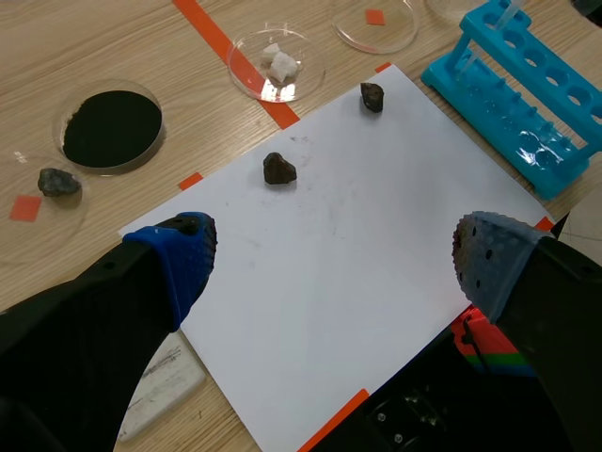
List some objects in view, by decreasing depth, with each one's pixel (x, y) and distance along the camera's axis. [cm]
clear petri dish: [348, 18]; 38.5 cm
clear petri dish: [247, 71]; 34.9 cm
white rock: [268, 54]; 34.4 cm
white rock: [282, 66]; 33.9 cm
dark rock: [372, 94]; 32.8 cm
blue test tube rack: [548, 159]; 32.4 cm
petri dish with black powder: [104, 127]; 31.3 cm
dark rock: [277, 170]; 29.8 cm
white paper sheet: [334, 268]; 28.8 cm
clear petri dish: [23, 240]; 27.6 cm
dark rock: [53, 182]; 27.3 cm

